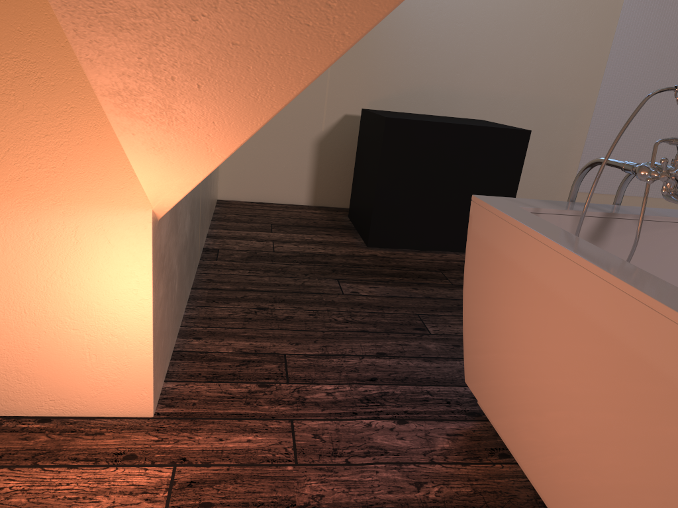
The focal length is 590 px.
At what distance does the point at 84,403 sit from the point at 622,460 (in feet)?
4.36

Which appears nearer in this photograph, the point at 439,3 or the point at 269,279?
the point at 269,279

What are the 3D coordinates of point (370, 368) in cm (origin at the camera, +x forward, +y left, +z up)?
(206, -11, -32)

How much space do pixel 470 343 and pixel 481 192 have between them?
6.38 ft

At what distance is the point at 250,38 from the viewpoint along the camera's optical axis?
703mm

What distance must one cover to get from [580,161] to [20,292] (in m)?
4.35

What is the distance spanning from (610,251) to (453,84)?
2977 mm

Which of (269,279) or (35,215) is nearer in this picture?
(35,215)

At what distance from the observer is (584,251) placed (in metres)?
1.23

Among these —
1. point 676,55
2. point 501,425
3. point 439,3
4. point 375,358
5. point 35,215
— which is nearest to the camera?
point 35,215

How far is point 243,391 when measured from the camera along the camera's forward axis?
72.3 inches

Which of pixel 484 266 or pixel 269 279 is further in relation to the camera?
pixel 269 279

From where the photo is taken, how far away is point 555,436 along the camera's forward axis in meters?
1.27

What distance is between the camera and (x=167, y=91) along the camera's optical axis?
0.83m

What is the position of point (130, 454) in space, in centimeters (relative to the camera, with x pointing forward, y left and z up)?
(150, 53, -45)

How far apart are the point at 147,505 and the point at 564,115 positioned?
4.28 m

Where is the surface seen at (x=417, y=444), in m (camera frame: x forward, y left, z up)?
(1.66, -0.22, -0.47)

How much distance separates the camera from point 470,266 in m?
1.76

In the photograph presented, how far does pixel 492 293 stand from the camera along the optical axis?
5.23 feet

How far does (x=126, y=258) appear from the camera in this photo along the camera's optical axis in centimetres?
146

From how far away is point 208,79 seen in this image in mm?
798

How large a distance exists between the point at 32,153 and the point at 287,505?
1003mm

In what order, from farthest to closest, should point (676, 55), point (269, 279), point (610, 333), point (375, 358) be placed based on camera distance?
point (676, 55) → point (269, 279) → point (375, 358) → point (610, 333)
